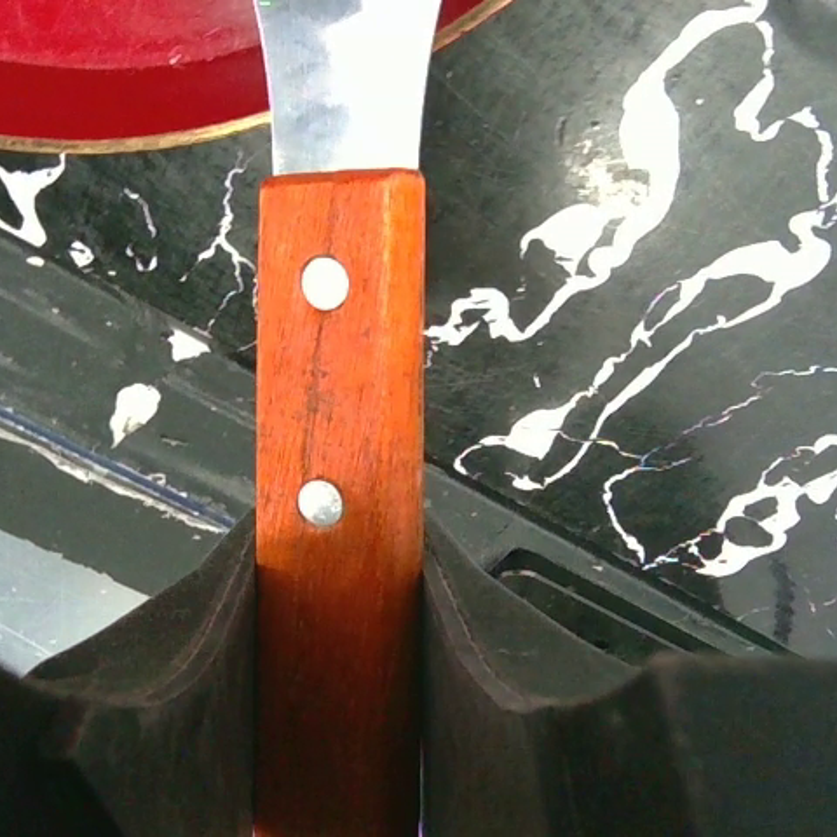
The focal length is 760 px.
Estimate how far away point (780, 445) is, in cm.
21.0
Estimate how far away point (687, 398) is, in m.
0.205
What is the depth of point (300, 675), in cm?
10.8
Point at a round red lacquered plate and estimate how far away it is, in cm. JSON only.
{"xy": [27, 74], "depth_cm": 16.8}
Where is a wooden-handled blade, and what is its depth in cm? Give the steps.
Location: (340, 356)
Edge pixels: (256, 503), (420, 504)
Apparent size = √((420 − 256)² + (504 − 503)²) = 164 px
Physical size ≈ 2.3 cm
Distance = focal length × physical size ÷ apparent size = 760 × 2.3 ÷ 164 = 10.7 cm
